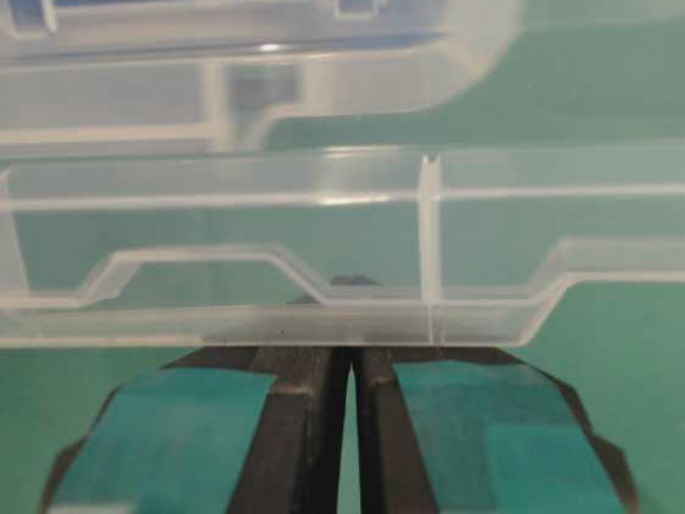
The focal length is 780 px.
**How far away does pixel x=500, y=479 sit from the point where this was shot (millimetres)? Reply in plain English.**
Pixel x=500, y=479 sits 70 mm from the camera.

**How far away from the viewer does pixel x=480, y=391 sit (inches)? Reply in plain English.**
Pixel x=480, y=391 has a depth from the camera of 3.4 in.

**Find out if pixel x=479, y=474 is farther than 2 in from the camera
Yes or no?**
yes

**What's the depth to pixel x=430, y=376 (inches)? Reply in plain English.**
Relative to the camera, pixel x=430, y=376 sits at a depth of 3.5 in.

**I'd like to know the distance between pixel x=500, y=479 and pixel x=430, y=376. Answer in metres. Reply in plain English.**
The distance separating pixel x=500, y=479 and pixel x=430, y=376 is roughly 0.020 m.

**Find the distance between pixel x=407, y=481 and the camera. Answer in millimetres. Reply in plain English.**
Relative to the camera, pixel x=407, y=481 sits at a depth of 70 mm.

